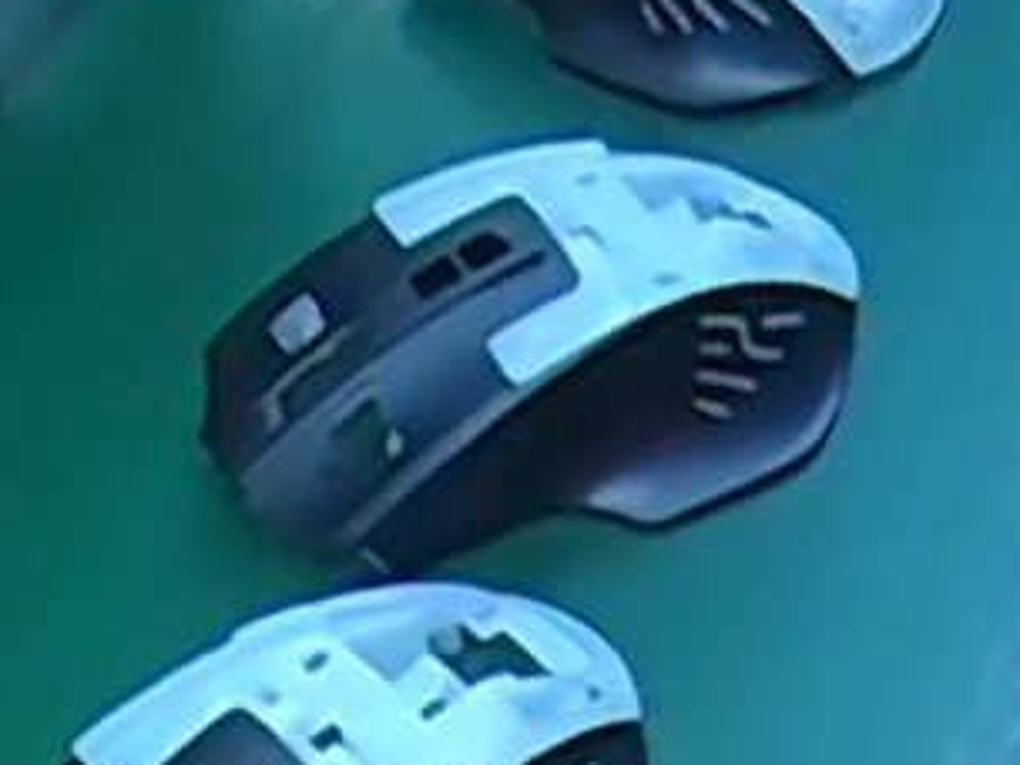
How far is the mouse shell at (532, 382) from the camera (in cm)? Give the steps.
Opposite edges: (203, 415), (861, 291)
True size ≈ 11.3 cm
Apparent size = √((861 − 203)² + (415 − 291)²) = 670 px
Focal length ≈ 2330 px
Depth = focal length × true size / apparent size = 2330 × 11.3 / 670 = 39.3 cm
